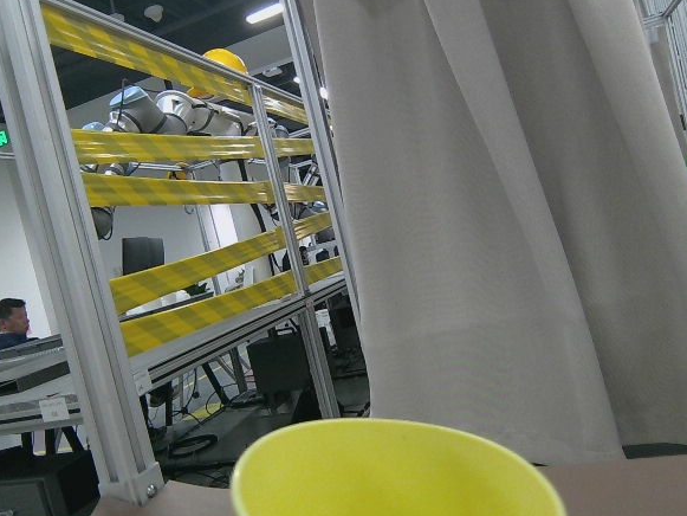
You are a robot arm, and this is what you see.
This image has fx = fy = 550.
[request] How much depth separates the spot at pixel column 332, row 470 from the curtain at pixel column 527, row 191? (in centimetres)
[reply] That's about 63.1 cm.
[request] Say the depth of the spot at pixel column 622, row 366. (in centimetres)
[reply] It's about 83.3 cm away.
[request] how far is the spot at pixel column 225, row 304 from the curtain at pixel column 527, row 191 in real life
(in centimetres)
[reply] I get 119.3 cm.
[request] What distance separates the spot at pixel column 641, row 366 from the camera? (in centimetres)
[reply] 82.4 cm.
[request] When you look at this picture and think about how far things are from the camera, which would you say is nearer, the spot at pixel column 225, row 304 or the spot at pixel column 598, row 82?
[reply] It looks like the spot at pixel column 598, row 82 is nearer.
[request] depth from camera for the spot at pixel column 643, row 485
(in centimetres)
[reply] 30.3 cm.
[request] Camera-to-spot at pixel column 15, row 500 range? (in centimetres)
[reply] Somewhere near 171.0 cm.
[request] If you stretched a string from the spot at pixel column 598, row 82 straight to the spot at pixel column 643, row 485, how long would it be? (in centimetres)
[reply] About 65.8 cm, straight-line.
